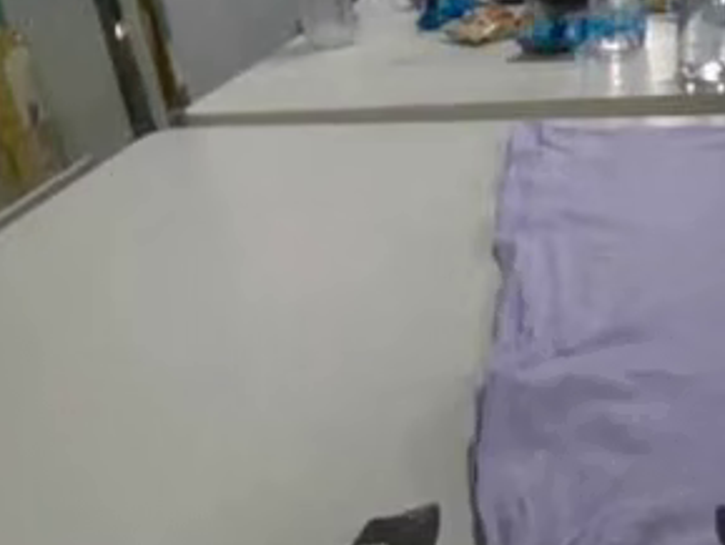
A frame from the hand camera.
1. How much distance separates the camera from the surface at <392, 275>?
42.2 cm from the camera.
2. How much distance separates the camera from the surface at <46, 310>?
43.8 cm from the camera.
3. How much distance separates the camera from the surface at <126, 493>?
30.1 cm from the camera.
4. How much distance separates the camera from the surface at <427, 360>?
34.6 cm from the camera.
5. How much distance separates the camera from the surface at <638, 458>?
26.4 cm from the camera.
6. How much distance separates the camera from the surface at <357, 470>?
29.0 cm from the camera.
